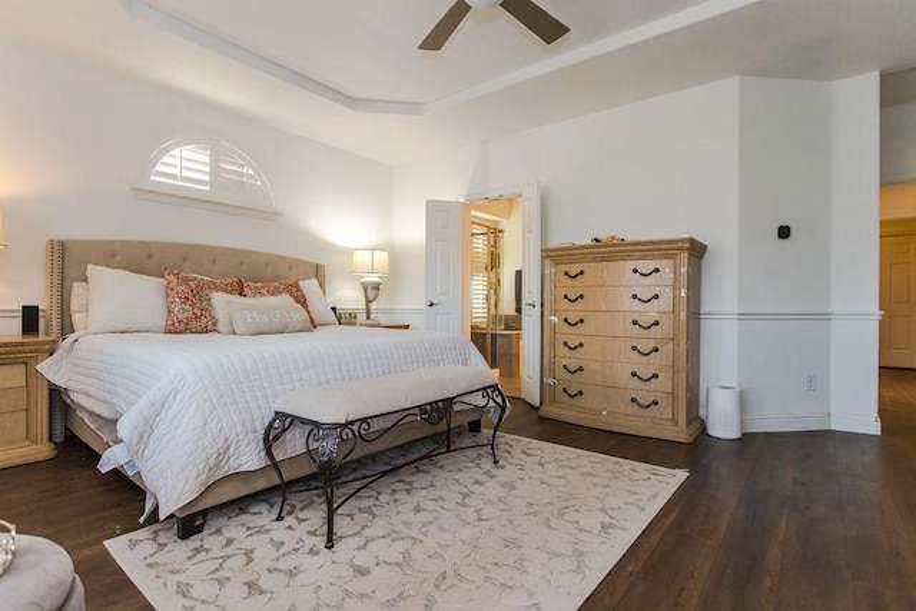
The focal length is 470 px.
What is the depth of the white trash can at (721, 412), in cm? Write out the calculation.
Endpoints: (722, 385), (724, 439)
True size ≈ 38.2 cm
Size in the image = √((724 − 722)² + (439 − 385)²) = 54 px
Depth = focal length × true size ÷ size in the image = 470 × 38.2 ÷ 54 = 332.5 cm
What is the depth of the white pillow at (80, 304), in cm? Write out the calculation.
Endpoints: (79, 281), (78, 332)
True size ≈ 32.9 cm
Size in the image = √((79 − 78)² + (332 − 281)²) = 51 px
Depth = focal length × true size ÷ size in the image = 470 × 32.9 ÷ 51 = 303.2 cm
